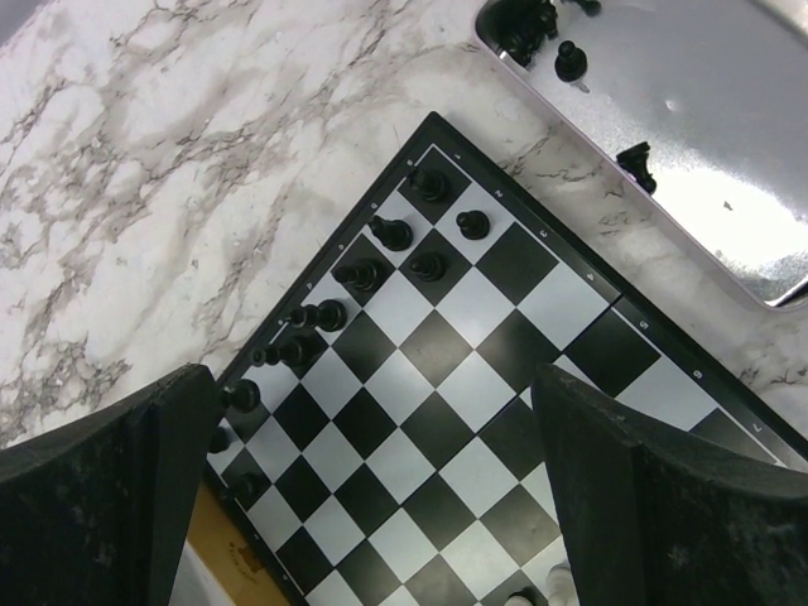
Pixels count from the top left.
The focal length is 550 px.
jaw tip to the board located at (378, 476) distance (centimeters) = 19
jaw tip to the silver tray located at (764, 94) distance (centimeters) = 23
